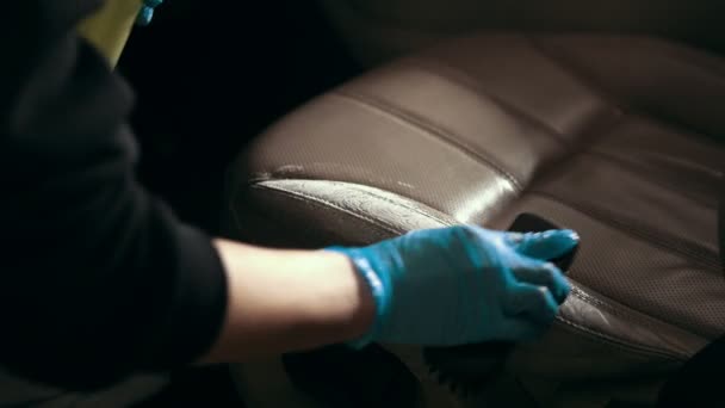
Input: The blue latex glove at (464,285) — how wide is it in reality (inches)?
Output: roughly 3 in
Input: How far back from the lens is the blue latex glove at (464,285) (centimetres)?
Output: Approximately 87 cm.
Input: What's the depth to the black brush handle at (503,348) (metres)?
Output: It's 0.91 m away.
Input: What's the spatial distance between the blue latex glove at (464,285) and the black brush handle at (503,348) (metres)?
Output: They're about 0.07 m apart.
